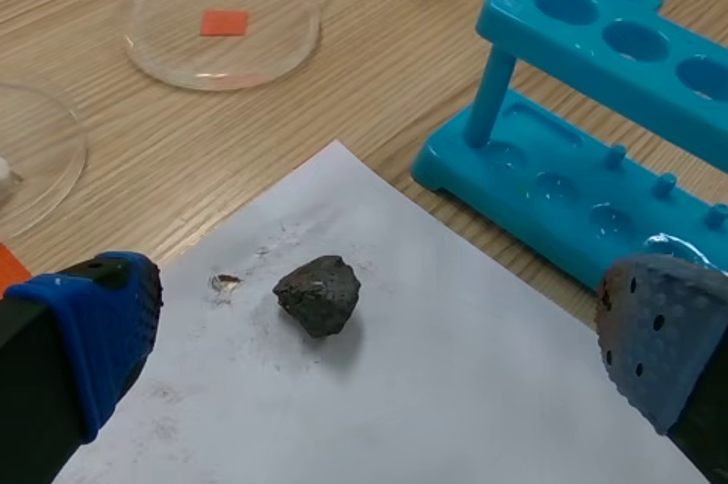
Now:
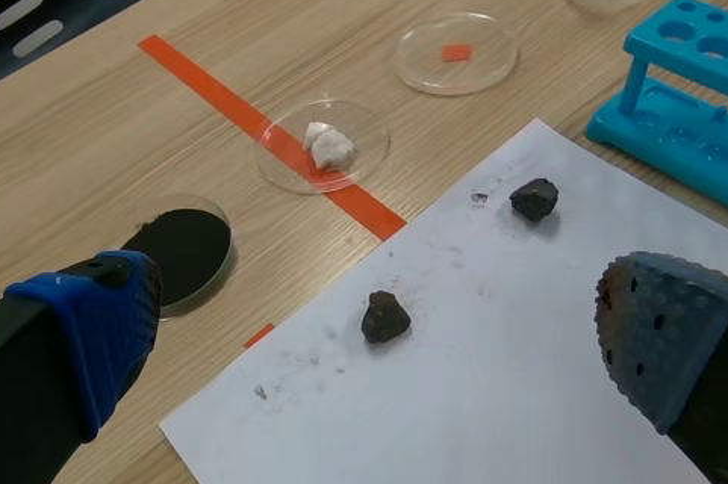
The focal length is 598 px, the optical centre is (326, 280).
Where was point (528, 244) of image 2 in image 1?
[303, 382]
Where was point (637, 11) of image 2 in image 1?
out of view
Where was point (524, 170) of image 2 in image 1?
[308, 233]
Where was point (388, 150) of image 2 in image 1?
[79, 180]
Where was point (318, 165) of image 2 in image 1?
out of view
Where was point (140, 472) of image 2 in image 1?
out of view
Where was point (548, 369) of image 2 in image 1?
out of view
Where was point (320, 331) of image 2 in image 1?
out of view
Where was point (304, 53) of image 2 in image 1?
out of view
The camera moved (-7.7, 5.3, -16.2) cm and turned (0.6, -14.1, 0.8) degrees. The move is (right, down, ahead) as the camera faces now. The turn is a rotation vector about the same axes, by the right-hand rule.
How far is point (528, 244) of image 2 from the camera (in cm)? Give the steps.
Same point in image 1: (303, 382)
Lens distortion: small
With the camera's turn undone = (303, 382) rotated by (-0.6, 14.1, -0.8) degrees = (454, 390)
Parallax in y = 390 - 244 = 146 px
Pixels from centre = 390 - 280 = 110 px
Depth = (focal length * move down - pixels from centre * move ahead) / parallax = (598 * 5.3 - 110 * (-16.2)) / 146 = (3169.4 - (-1782)) / 146 = 4951.4 / 146 = 33.9 cm
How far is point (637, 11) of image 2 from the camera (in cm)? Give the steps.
Same point in image 1: out of view, so can't triangulate
Estimated depth: about 44.1 cm
